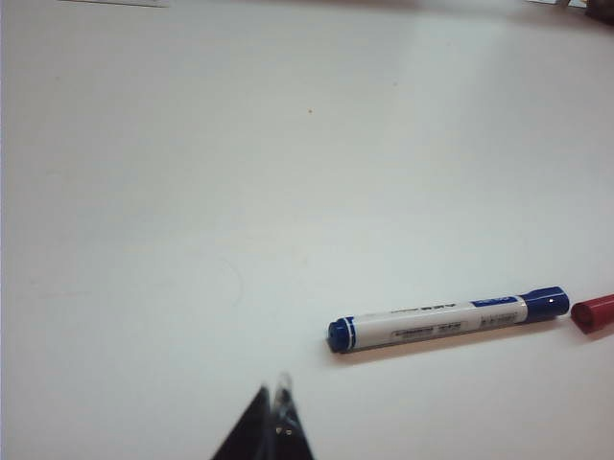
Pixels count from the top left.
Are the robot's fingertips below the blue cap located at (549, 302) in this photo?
Yes.
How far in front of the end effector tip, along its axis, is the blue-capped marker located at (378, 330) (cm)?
That'd be 10 centimetres.
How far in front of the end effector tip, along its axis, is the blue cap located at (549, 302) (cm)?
That'd be 13 centimetres.
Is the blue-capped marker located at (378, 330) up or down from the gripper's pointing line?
Move the gripper down.
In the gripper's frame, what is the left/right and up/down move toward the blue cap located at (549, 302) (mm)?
Move the gripper 139 millimetres to the right and 75 millimetres down.
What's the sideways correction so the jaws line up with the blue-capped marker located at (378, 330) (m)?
Looks like 0.04 metres to the right.
